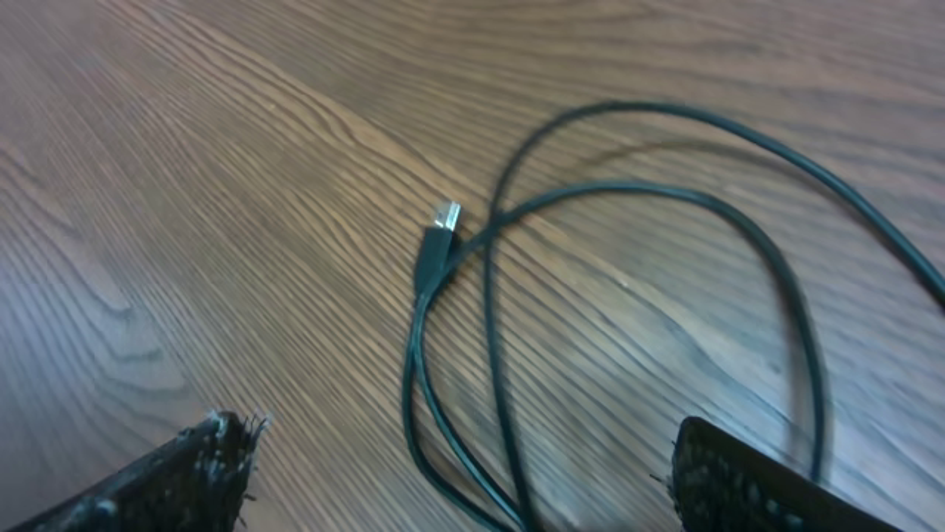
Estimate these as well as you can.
Prompt: How far in front of the end effector tip, along its axis, is the silver-tipped plug near x=440, y=229?
Response: ~0.125 metres

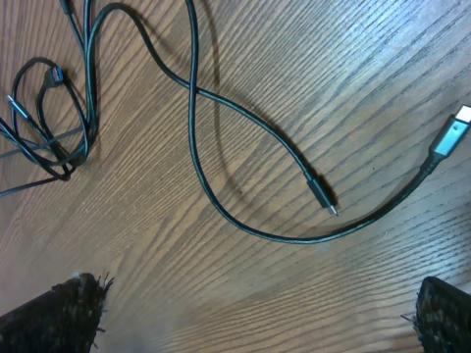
Prompt: How far in front of the end effector tip, along its axis, is the small plug near x=326, y=202?
Response: ~0.123 metres

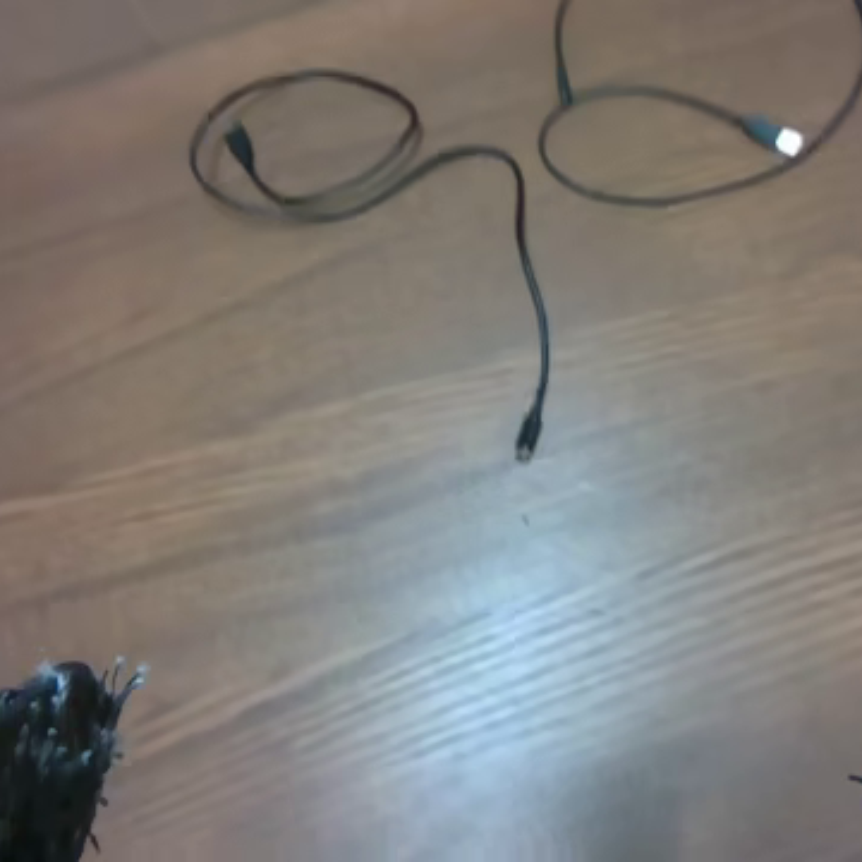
Prompt: How far in front of the end effector tip, along its axis, is the small plug near x=532, y=441?
Response: ~0.384 metres

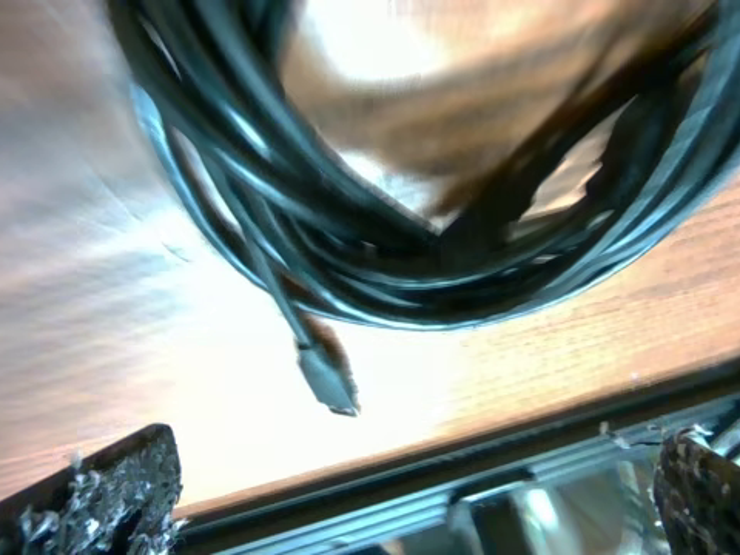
Prompt: How far in front of the end effector tip, along its axis, is the silver-tipped plug near x=327, y=375?
Response: ~0.069 metres

